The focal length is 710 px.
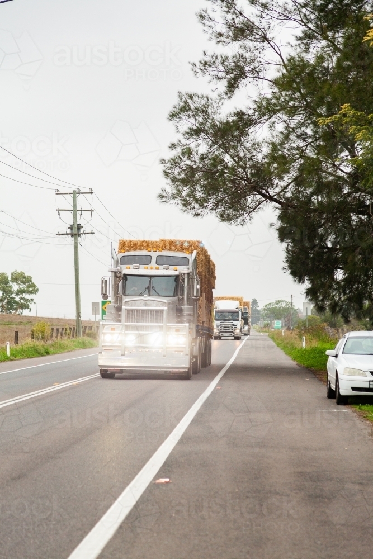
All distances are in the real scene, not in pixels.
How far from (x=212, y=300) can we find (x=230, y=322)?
111 feet

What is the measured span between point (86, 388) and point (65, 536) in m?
11.7

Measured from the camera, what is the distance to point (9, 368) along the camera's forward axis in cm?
2489

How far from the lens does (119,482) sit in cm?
687

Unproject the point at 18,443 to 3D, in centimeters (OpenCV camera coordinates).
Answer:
(-216, 210, 914)

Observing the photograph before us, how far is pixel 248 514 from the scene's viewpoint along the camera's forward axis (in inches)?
229

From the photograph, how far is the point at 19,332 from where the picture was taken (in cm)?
6016

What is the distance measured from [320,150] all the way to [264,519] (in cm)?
1383

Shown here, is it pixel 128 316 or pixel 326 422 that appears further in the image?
pixel 128 316

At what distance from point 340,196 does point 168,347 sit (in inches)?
242

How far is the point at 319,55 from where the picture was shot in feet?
63.5

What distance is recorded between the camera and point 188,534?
5281 millimetres

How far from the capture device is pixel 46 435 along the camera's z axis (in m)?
9.72

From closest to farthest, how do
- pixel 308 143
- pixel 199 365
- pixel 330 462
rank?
pixel 330 462 → pixel 308 143 → pixel 199 365

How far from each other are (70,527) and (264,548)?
1.48 meters

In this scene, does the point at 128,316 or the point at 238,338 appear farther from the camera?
the point at 238,338

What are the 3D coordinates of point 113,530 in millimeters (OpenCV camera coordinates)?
(-545, 1885, 5328)

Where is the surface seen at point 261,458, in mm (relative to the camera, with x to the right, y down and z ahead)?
(874, 2084, 8289)

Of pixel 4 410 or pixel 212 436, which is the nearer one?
pixel 212 436

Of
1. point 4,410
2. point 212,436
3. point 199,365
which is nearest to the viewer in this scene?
point 212,436

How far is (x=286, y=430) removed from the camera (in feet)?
34.2

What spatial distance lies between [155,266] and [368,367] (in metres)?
9.59

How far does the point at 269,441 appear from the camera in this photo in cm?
948
